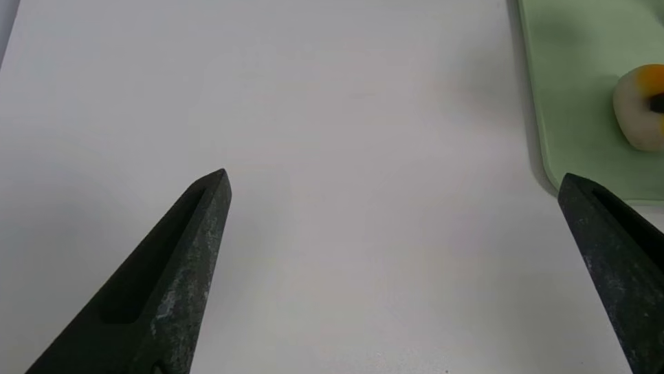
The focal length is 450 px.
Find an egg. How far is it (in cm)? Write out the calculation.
Location: (640, 122)
Edges: (650, 64), (655, 151)
Apparent span = √((655 − 650)² + (151 − 64)²) = 87 px
Real span ≈ 7.0 cm
Distance = focal length × real span / apparent span = 450 × 7.0 / 87 = 36.2 cm
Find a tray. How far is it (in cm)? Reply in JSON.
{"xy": [585, 32], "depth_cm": 41.6}
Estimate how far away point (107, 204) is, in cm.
31.0
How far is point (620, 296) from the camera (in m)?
0.09
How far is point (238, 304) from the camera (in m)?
0.30
